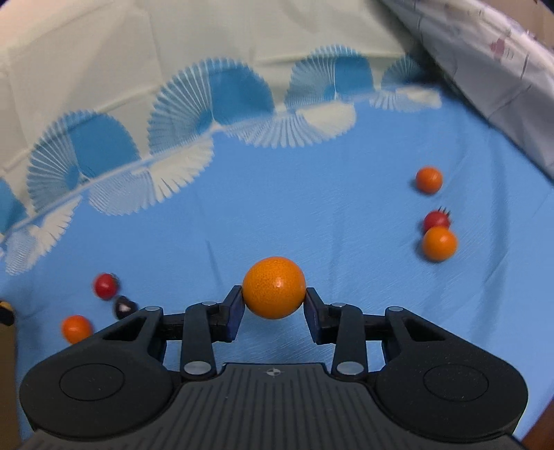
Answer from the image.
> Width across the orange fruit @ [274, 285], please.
0.033 m
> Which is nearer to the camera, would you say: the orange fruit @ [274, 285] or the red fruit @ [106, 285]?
Pretty sure it's the orange fruit.
